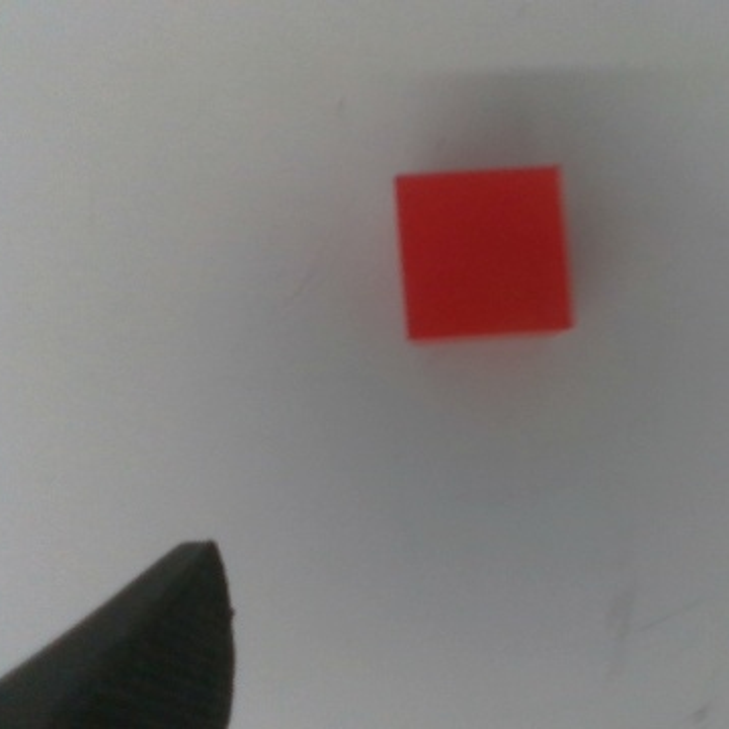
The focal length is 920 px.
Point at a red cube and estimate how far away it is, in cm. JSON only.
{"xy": [480, 219], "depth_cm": 26.4}
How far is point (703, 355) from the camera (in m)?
0.314
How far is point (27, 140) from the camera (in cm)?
30.9
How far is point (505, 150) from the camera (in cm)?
31.7
